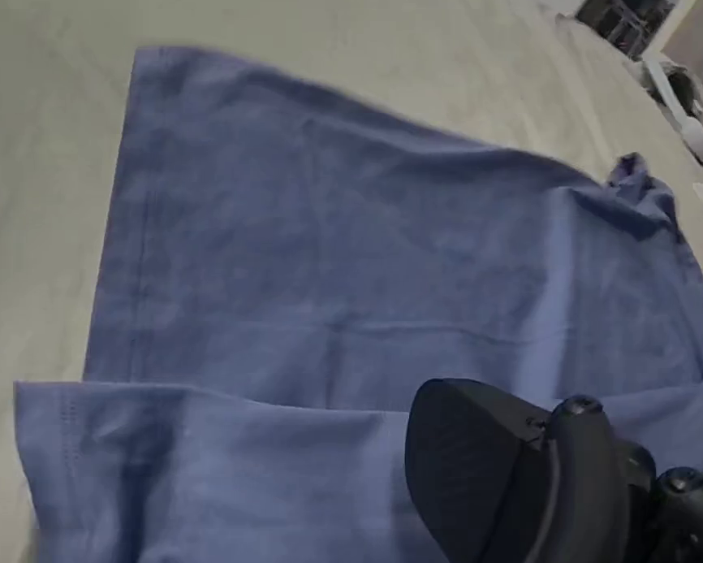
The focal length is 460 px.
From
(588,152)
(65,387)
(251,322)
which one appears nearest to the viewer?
(65,387)

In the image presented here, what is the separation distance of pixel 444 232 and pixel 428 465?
0.570 ft

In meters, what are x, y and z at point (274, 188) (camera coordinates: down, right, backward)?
(-0.043, -0.035, -0.211)

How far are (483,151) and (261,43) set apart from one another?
17.3 centimetres

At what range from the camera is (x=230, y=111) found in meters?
0.219

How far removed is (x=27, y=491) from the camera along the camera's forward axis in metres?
0.112

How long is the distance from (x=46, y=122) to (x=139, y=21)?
0.350 feet

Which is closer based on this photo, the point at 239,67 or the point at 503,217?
the point at 239,67

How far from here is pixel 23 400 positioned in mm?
120

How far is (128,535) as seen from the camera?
122 millimetres

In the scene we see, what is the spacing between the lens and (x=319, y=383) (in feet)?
0.590

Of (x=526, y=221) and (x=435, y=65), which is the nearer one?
(x=526, y=221)

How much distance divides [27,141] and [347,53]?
24.0cm

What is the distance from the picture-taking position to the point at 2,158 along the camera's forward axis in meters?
0.146

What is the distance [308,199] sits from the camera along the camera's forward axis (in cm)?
21.9

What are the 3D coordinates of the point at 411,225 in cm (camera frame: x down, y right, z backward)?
(-2.9, 3.3, -25.0)

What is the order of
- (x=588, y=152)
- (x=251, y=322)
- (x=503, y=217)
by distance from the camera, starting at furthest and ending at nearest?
(x=588, y=152) > (x=503, y=217) > (x=251, y=322)

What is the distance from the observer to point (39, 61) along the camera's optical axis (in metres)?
0.174

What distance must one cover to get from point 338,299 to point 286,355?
37mm

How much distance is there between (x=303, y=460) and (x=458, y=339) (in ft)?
0.328

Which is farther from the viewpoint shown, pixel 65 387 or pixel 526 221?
pixel 526 221

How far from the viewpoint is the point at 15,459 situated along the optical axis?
0.372 feet

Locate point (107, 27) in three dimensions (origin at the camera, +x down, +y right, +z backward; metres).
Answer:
(-0.145, -0.134, -0.209)
